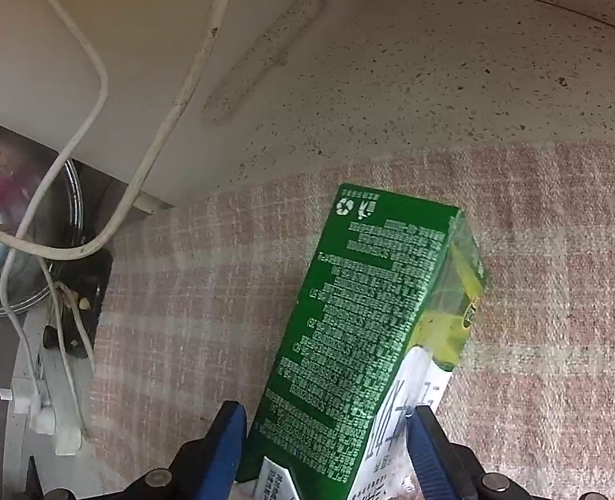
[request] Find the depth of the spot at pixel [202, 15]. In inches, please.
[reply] Somewhere near 7.9 inches.
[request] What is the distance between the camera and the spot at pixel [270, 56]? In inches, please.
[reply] Around 10.0 inches.
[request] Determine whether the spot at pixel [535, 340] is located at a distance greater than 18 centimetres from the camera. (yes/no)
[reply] no
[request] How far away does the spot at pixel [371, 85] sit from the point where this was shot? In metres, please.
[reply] Estimated at 0.221 metres.
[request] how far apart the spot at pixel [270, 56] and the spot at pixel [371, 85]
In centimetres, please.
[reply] Roughly 8.8 centimetres in a straight line.
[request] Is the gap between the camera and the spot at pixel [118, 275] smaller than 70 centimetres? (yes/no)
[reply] yes
